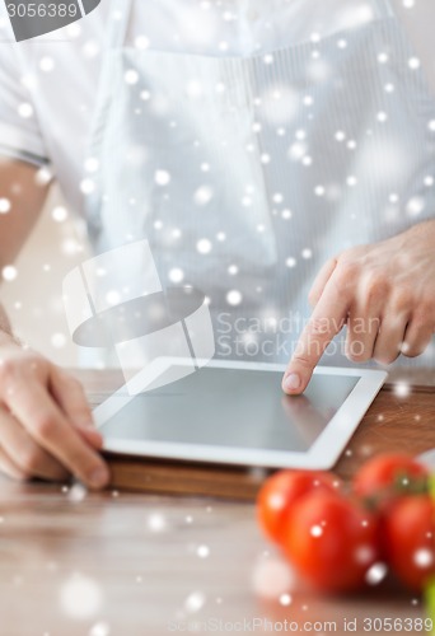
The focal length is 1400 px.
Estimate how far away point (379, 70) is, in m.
1.582
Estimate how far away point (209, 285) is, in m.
1.631
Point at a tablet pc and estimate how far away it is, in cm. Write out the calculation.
Location: (239, 416)
Endpoints: (97, 421), (366, 408)
Apparent size = √((366 - 97)² + (421 - 408)²) = 269 px
Actual size ≈ 24.9 cm
Depth = focal length · actual size / apparent size = 1400 · 24.9 / 269 = 129.6 cm
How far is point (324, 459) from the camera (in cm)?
119.6
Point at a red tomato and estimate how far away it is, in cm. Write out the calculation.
Location: (331, 541)
Endpoints: (303, 497), (360, 587)
Apparent size = √((360 - 303)² + (587 - 497)²) = 107 px
Actual size ≈ 7.6 cm
Depth = focal length · actual size / apparent size = 1400 · 7.6 / 107 = 99.4 cm
